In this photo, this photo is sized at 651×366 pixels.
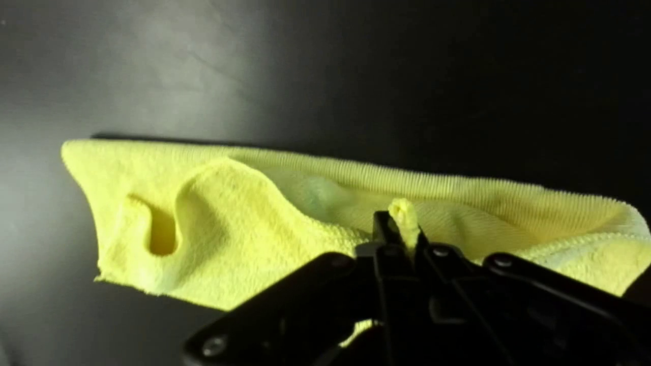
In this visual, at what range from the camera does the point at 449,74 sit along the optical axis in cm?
20.4

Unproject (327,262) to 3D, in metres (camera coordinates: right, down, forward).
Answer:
(0.000, 0.024, 0.118)

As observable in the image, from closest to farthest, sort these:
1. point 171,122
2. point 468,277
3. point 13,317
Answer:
point 468,277 < point 171,122 < point 13,317

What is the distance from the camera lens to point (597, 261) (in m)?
0.202

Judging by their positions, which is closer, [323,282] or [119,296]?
[323,282]

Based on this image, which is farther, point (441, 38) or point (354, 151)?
point (354, 151)

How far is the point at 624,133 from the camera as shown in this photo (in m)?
0.192

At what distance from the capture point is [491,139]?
210 millimetres

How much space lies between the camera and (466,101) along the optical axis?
0.678 ft

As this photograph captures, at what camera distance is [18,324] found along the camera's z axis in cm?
38.4

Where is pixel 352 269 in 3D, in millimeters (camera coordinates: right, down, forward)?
(8, 27, 119)

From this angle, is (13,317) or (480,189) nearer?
(480,189)

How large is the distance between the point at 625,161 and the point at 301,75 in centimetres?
18.3

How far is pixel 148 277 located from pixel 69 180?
0.365ft

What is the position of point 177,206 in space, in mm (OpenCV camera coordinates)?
(-103, 14, 256)

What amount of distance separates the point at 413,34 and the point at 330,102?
0.196ft

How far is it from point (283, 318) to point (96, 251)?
29.7 centimetres

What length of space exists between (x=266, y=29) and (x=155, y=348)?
0.299 m

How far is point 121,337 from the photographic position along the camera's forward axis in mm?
350

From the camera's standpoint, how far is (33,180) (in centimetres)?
31.3

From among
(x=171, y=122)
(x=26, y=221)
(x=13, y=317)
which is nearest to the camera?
(x=171, y=122)

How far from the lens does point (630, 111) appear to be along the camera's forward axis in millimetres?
188

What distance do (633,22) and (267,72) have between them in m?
0.189
